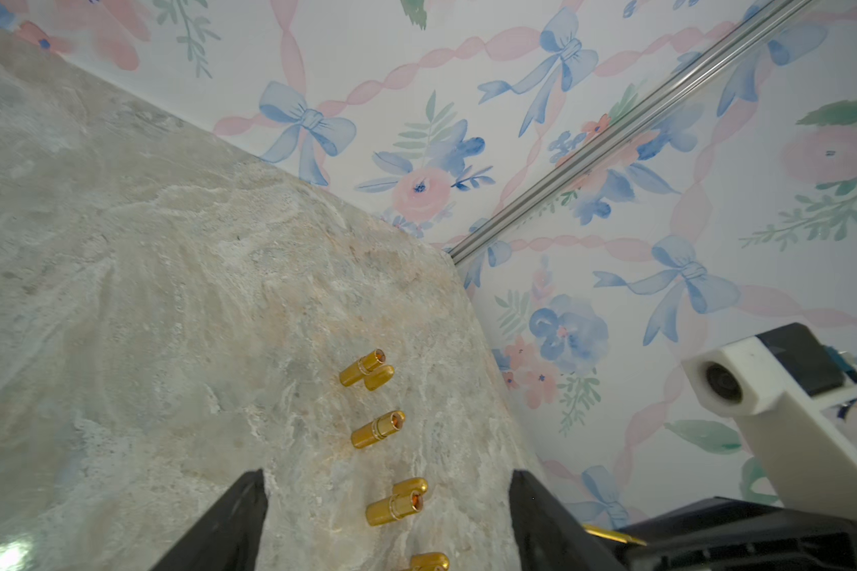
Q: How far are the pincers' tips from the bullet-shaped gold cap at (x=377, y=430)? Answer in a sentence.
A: From the fingertips, the distance to the bullet-shaped gold cap at (x=377, y=430) comes to 0.261 m.
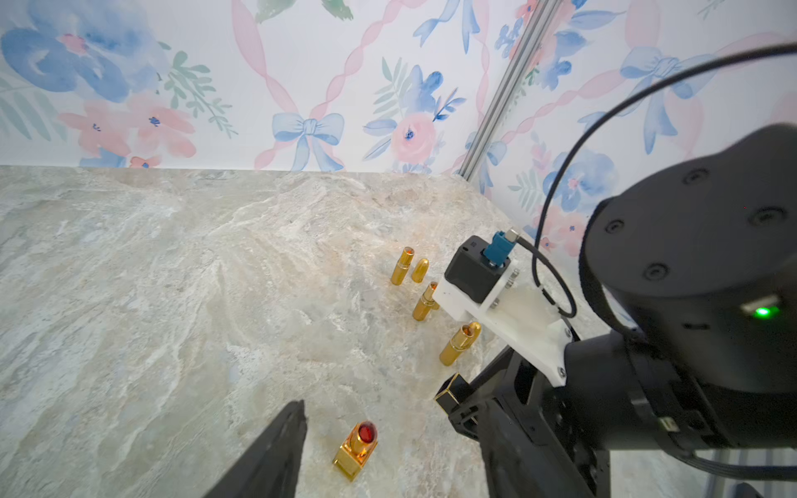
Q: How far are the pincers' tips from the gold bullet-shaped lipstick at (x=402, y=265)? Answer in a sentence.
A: From the fingertips, the distance to the gold bullet-shaped lipstick at (x=402, y=265) comes to 0.315 m.
